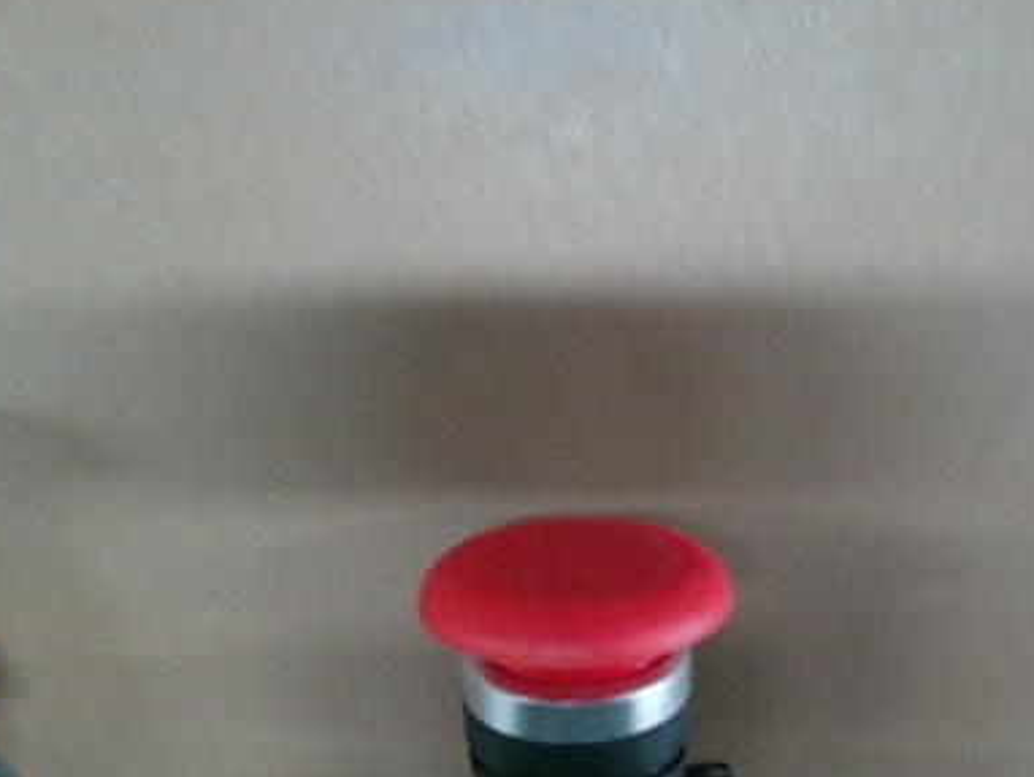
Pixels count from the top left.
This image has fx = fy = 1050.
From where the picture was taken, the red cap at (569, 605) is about 0.13 m away.
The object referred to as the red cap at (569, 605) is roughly 0.04 m long.
